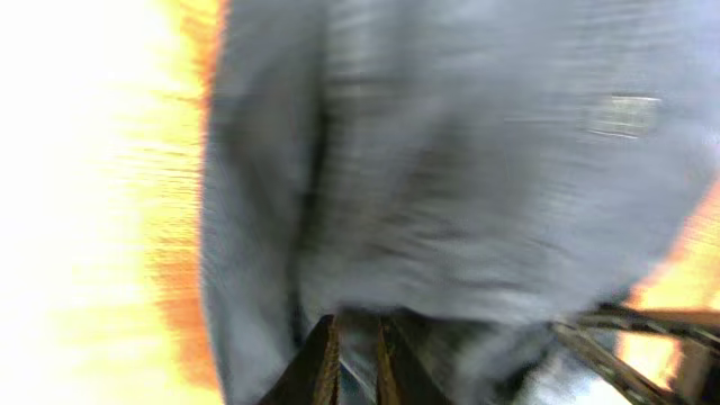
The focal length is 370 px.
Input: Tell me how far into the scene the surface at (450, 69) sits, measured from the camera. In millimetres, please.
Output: 116 mm.
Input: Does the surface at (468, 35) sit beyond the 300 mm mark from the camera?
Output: No.
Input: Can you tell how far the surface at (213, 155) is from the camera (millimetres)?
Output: 100 mm.
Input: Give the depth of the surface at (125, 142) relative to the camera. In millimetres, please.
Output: 89 mm.
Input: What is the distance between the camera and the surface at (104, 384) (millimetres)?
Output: 114 mm.
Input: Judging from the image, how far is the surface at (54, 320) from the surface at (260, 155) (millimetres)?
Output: 71 mm.
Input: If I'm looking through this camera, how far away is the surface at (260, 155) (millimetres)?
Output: 106 mm.
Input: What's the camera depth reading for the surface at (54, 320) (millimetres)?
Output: 98 mm.
